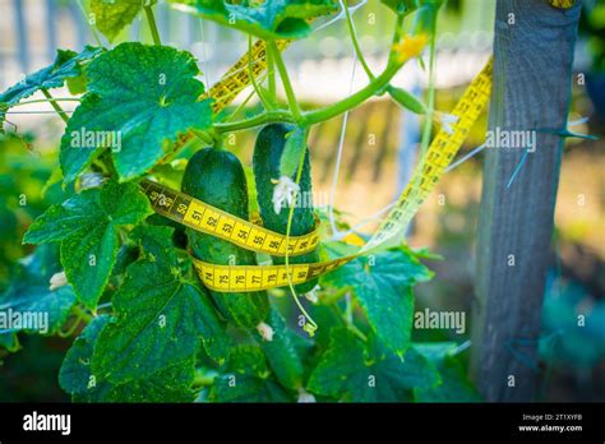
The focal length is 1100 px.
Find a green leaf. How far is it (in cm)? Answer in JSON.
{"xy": [157, 317], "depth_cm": 69.7}
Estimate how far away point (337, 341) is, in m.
0.818
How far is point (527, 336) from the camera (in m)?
0.870
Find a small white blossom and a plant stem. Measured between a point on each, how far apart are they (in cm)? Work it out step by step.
Small white blossom: at (283, 193), depth ≈ 65.5 cm
Plant stem: at (289, 227), depth ≈ 68.4 cm
Difference in the image plane ≈ 2.1 cm
Depth difference = 68.4 − 65.5 = 2.9 cm
Distance = √(difference in the image plane² + depth difference²) = √(2.1² + 2.9²) = 3.6 cm
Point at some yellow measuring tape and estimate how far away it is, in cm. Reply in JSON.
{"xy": [310, 241], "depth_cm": 72.3}
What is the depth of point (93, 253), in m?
0.682
